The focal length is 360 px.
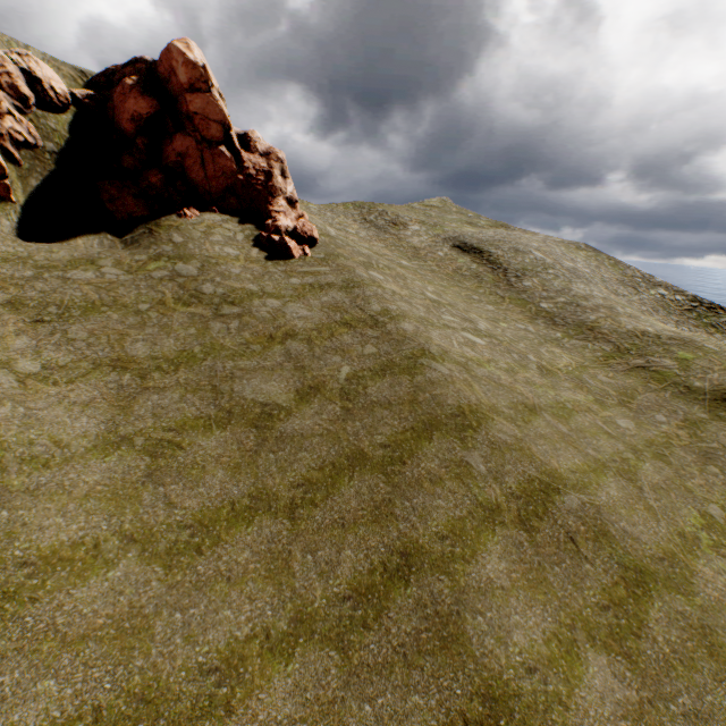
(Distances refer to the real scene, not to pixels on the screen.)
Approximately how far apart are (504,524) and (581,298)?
26645mm

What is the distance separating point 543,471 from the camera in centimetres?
1227

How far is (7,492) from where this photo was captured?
27.5ft

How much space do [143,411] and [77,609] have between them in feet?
18.0

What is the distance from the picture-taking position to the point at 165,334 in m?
13.9

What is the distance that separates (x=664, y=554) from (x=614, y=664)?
4316 millimetres

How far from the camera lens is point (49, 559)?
7.78 meters

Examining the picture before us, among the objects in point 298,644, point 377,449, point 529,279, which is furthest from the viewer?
point 529,279

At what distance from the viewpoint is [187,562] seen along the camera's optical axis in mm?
8602

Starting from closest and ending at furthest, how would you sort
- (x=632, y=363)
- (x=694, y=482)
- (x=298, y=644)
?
1. (x=298, y=644)
2. (x=694, y=482)
3. (x=632, y=363)

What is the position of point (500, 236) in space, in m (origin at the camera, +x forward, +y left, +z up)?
(40.59, -15.41, 14.14)

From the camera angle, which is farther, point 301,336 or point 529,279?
point 529,279

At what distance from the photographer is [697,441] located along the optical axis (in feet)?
54.6

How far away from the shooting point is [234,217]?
21891 mm

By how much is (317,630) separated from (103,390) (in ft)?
31.1

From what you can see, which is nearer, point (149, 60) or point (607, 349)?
point (149, 60)

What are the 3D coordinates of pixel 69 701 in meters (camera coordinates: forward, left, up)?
(6.38, 5.16, -5.95)

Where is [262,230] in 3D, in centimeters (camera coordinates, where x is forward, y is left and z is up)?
(2162, 598, 787)

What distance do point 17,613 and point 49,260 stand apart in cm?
1372

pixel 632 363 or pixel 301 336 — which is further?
pixel 632 363

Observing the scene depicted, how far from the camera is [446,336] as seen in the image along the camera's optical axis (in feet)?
59.3

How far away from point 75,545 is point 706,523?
62.3 ft

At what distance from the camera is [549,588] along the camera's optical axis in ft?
31.2
